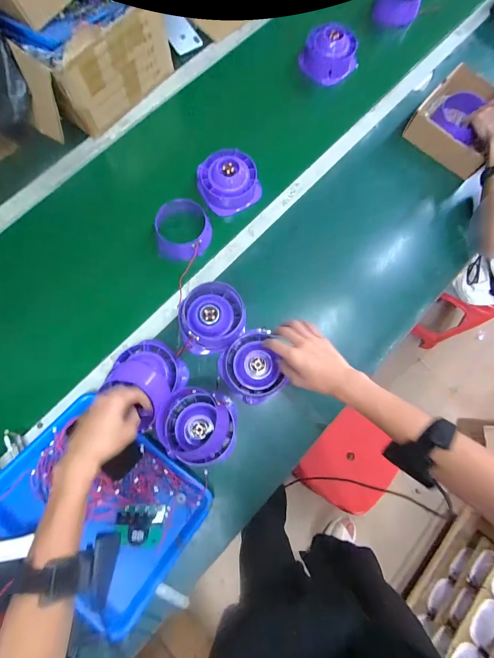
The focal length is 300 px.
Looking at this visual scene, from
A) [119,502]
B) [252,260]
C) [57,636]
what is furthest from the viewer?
[252,260]

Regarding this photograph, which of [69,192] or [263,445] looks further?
[69,192]

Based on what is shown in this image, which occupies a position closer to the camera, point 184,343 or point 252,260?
point 184,343

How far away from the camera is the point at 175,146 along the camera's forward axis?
0.891 metres

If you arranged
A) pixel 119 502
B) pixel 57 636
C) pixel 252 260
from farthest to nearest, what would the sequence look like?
1. pixel 252 260
2. pixel 119 502
3. pixel 57 636

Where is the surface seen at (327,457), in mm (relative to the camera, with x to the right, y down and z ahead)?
(243, 388, 901)

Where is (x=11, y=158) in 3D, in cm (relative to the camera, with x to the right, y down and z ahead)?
(-57.8, -41.7, 73.2)

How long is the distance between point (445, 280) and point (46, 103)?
94.1 cm

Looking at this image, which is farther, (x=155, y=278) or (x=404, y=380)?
(x=404, y=380)

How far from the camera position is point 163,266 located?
1054 mm

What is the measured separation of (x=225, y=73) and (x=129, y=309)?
2.522ft

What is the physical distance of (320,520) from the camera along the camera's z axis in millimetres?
1173

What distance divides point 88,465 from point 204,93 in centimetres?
97.0

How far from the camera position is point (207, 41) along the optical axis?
79.2cm

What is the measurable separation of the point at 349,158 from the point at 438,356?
1.067 m

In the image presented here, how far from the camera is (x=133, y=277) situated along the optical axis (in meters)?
1.010

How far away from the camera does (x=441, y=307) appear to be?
4.443 ft

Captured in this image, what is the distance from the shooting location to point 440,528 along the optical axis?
3.649 ft

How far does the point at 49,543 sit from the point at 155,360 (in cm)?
31.0

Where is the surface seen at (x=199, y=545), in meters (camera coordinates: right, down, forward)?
(-0.090, 0.406, 0.559)

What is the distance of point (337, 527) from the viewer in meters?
1.166

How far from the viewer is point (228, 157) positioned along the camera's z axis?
66.4 centimetres

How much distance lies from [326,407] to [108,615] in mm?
506
